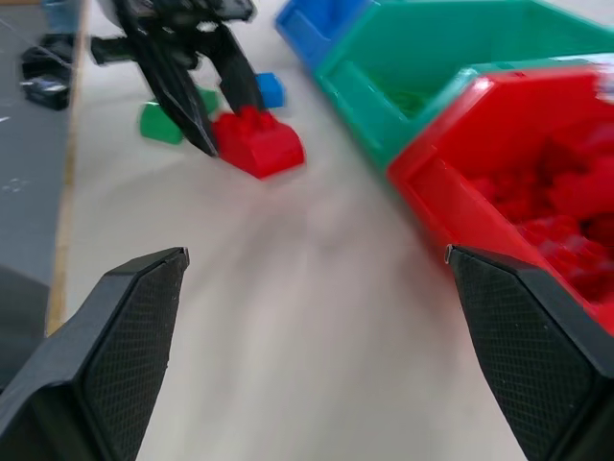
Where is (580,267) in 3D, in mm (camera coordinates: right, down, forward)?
(122, 17, 164)

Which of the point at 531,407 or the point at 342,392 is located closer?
the point at 531,407

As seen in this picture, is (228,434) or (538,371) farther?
(228,434)

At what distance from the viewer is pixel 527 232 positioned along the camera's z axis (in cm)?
16.8

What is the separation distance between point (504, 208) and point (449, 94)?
0.212 ft

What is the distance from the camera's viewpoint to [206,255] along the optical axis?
198 millimetres

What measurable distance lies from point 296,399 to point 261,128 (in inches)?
6.22

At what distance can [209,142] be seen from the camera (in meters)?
0.22

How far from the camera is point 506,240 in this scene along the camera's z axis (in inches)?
6.31

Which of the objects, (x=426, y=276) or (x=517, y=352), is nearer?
(x=517, y=352)

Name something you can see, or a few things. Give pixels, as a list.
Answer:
- small blue block (270, 91)
- green block (165, 124)

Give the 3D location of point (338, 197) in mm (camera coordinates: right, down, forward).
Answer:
(22, -20, 234)

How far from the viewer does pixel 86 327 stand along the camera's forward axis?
0.06 m

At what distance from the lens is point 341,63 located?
0.27 m

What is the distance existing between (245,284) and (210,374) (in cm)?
4.6

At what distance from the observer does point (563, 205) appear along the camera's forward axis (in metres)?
0.19

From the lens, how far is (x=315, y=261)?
19.8cm

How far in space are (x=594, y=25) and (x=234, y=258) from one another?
0.907 feet
